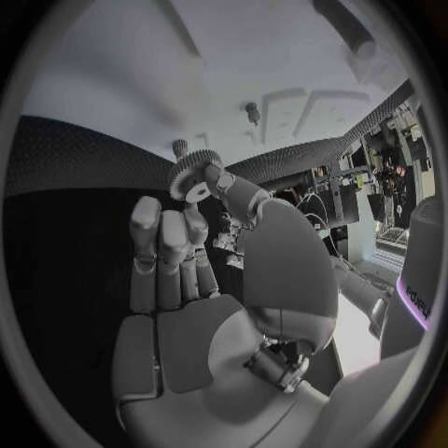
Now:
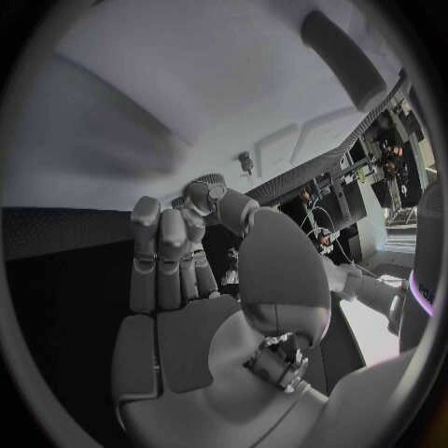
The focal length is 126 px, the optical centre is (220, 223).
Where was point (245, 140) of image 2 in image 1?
[253, 91]
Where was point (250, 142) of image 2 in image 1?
[258, 94]
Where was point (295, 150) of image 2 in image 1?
[300, 120]
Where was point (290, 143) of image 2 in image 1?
[297, 108]
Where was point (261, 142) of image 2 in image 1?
[270, 97]
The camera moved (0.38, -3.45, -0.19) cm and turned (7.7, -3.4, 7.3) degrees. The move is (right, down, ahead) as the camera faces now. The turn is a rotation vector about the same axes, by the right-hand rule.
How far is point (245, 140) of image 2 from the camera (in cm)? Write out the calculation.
Same point in image 1: (253, 91)
Lens distortion: too large to triangulate
Depth by eye ≈ 11.3 cm
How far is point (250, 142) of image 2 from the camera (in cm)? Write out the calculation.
Same point in image 1: (258, 94)
Lens distortion: too large to triangulate
Depth by eye ≈ 11.9 cm
